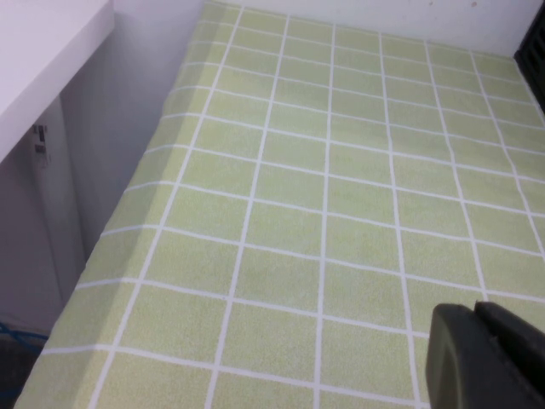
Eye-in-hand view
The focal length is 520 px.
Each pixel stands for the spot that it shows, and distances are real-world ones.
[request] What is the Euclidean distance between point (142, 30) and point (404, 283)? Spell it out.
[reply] Forty centimetres
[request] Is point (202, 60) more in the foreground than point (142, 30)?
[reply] Yep
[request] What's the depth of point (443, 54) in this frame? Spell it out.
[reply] Fifty-four centimetres
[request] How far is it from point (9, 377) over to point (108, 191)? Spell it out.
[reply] Forty-seven centimetres
